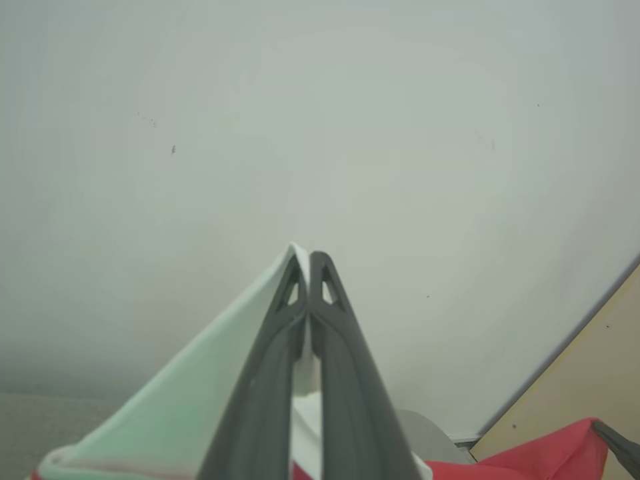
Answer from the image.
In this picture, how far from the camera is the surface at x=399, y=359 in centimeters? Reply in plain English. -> Roughly 75.2 centimeters.
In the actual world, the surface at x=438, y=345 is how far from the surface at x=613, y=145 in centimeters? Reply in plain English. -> Around 62.2 centimeters, point to point.
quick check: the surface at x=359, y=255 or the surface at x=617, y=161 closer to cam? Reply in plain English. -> The surface at x=359, y=255 sits closer.
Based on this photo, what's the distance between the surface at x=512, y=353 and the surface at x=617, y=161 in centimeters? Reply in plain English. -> That's roughly 59.0 centimeters.
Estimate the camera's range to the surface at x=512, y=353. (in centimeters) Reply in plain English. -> 99.3 centimeters from the camera.
